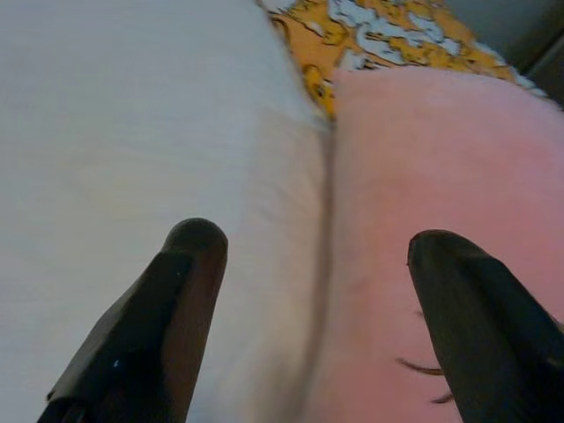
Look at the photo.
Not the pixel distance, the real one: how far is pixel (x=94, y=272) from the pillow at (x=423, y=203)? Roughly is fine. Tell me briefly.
Between pixel (x=94, y=272) and the pillow at (x=423, y=203), the distance is 23 cm.
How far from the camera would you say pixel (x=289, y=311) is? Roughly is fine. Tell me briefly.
The camera is separated from pixel (x=289, y=311) by 28 cm.
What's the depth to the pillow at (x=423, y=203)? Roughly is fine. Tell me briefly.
The pillow at (x=423, y=203) appears at a camera distance of 24 cm.
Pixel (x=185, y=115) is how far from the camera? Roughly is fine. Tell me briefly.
Pixel (x=185, y=115) has a depth from the camera of 38 cm.
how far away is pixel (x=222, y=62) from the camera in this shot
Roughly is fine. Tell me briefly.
Pixel (x=222, y=62) sits 47 cm from the camera.
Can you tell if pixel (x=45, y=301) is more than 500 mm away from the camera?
No
